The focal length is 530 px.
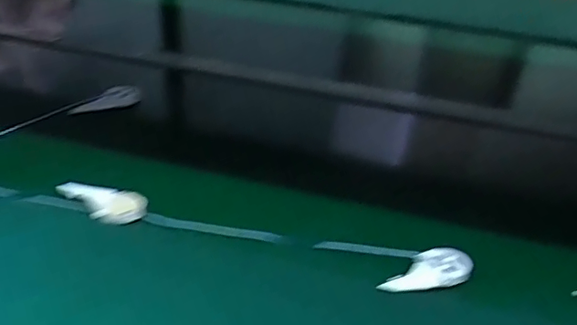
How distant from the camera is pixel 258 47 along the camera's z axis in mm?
2480

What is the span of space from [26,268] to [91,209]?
0.086 m

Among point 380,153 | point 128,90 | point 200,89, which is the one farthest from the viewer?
point 380,153

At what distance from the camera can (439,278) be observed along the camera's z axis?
53.7 centimetres

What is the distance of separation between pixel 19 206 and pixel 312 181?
143.4 centimetres

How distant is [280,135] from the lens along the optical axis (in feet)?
6.042

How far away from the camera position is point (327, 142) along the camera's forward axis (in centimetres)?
185.8

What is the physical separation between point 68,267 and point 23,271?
4.1 cm

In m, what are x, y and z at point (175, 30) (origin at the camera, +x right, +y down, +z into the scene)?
(-0.294, -0.344, 1.387)

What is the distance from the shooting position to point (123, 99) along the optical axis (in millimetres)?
786

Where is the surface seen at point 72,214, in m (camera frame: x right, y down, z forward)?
(-0.231, 0.055, 0.568)

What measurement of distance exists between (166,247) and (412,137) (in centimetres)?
115.1

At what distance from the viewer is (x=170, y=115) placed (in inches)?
60.37

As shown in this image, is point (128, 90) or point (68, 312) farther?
point (128, 90)

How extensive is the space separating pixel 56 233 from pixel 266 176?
1450mm

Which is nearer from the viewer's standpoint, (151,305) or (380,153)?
(151,305)

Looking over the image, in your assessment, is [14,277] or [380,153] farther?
[380,153]

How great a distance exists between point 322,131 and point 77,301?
136.9cm

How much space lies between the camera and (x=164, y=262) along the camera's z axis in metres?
0.553

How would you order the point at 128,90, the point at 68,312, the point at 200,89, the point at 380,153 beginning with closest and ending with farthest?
the point at 68,312
the point at 128,90
the point at 200,89
the point at 380,153

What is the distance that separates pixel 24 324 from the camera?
506mm

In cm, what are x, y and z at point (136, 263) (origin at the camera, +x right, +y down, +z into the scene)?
(-15.7, 10.5, 55.1)

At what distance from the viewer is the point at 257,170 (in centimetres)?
192.0
